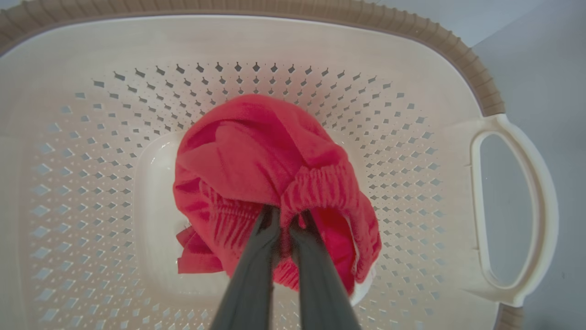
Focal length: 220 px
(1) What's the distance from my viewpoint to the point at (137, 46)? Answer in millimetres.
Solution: 138 mm.
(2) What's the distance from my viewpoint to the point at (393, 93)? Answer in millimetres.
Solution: 149 mm.
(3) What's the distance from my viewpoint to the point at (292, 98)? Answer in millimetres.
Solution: 201 mm.
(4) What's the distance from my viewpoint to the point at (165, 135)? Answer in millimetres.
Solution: 225 mm.
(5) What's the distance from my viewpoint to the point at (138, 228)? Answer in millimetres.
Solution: 221 mm.
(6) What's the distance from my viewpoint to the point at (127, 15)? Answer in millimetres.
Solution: 115 mm.
